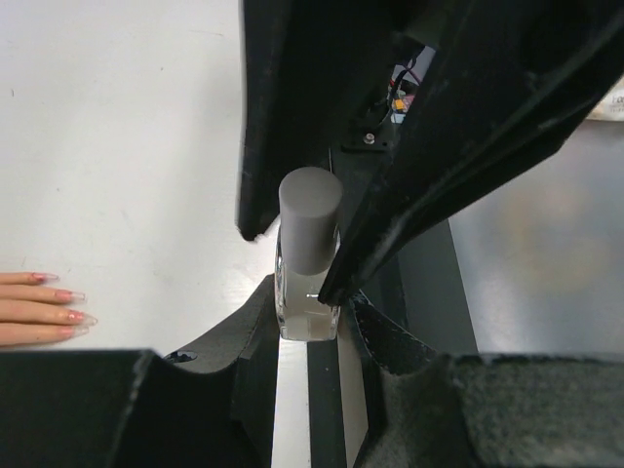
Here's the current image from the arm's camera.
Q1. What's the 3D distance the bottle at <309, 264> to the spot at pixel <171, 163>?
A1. It comes to 38.0 cm.

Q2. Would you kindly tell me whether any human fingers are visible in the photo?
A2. Yes, some human fingers are visible.

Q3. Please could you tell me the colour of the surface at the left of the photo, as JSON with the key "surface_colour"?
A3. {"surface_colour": "white"}

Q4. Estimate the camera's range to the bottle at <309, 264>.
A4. Estimated at 10.4 cm.

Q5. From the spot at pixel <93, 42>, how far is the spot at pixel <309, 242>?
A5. About 57.7 cm apart.

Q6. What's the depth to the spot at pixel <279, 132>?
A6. I'd say 9.3 cm.

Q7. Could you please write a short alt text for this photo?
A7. A black gripper around a small clear bottle with a grey cap, with a person's fingertips at the left on a white surface.

